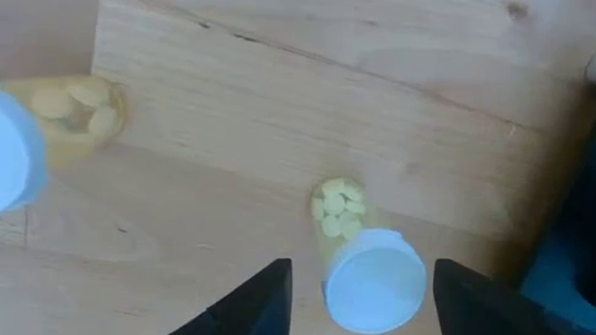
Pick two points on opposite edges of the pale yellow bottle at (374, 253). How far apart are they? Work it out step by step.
True size ~ 2.1 cm
Edge pixels: (325, 261), (412, 247)
Apparent size = sqrt((412 - 325)**2 + (261 - 247)**2) = 88 px
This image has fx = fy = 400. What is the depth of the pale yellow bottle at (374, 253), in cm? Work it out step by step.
Depth = focal length * true size / apparent size = 400 * 2.1 / 88 = 9.5 cm
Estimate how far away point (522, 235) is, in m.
0.171
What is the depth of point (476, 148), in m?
0.155
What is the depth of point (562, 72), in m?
0.147
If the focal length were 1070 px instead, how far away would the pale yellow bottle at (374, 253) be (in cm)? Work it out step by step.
Depth = focal length * true size / apparent size = 1070 * 2.1 / 88 = 25.5 cm
